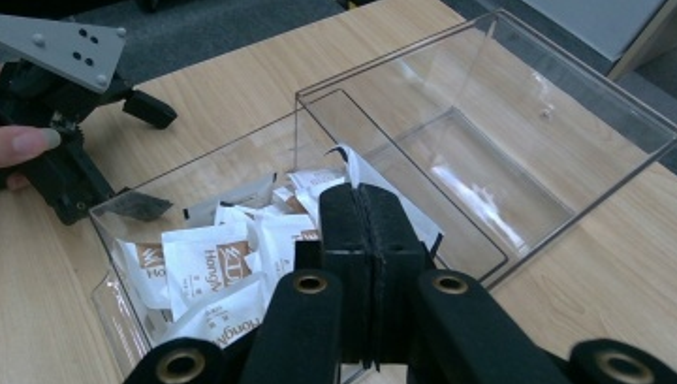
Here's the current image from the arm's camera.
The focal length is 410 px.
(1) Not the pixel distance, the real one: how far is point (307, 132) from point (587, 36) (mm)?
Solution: 1482 mm
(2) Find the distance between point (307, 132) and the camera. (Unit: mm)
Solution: 274 mm
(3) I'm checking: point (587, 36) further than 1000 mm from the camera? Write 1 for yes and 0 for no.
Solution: 1
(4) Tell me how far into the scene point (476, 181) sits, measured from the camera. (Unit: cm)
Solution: 36.5 cm
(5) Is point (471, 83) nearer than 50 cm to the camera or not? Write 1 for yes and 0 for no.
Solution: 1
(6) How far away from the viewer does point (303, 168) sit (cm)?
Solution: 30.1 cm
